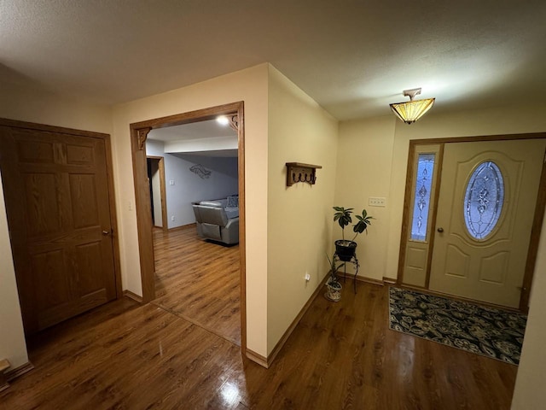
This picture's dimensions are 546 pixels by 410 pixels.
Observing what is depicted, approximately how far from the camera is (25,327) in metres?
2.06

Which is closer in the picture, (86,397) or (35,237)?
(86,397)

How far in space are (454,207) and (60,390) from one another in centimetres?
419

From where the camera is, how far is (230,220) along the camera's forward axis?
4.73 metres

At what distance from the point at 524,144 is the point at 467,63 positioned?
5.72ft

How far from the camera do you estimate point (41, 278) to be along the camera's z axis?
2.15 meters

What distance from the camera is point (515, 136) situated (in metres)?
2.46

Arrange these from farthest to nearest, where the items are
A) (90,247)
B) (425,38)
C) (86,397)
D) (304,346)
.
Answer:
(90,247), (304,346), (86,397), (425,38)

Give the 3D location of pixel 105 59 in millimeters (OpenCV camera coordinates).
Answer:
(-1125, -976, 1495)

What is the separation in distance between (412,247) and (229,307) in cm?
255

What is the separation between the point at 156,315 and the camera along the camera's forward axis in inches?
97.0

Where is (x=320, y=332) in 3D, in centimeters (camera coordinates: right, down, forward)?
(48, 129, 225)

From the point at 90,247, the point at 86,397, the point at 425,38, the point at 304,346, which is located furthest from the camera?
the point at 90,247

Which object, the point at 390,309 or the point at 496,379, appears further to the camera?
the point at 390,309

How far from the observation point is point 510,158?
2510mm

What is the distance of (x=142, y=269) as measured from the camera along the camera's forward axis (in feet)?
8.67

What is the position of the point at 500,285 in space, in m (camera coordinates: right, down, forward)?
(2.71, 0.96, 2.65)

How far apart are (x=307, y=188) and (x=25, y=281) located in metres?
2.81

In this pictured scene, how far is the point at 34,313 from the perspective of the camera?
2113 mm

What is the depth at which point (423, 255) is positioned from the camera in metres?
3.01

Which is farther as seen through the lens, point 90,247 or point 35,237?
point 90,247

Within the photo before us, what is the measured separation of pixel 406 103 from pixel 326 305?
2305 mm

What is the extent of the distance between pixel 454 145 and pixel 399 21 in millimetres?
2273
